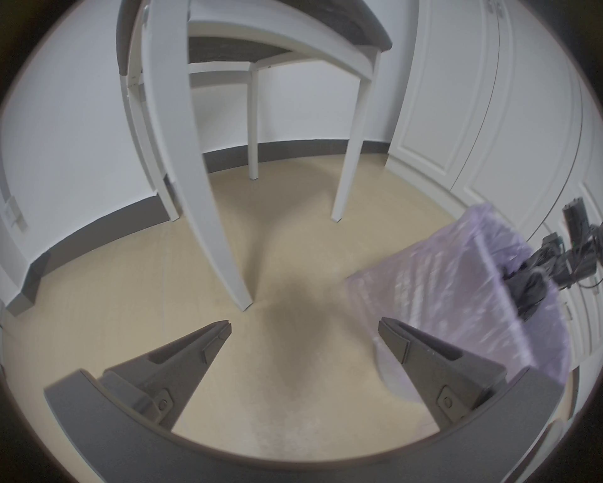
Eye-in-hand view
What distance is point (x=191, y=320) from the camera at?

Approx. 24.5 centimeters.

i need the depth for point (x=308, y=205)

Approx. 50.4 centimeters.

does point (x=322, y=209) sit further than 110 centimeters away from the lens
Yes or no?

No.

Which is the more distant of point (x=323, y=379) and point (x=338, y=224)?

Point (x=338, y=224).

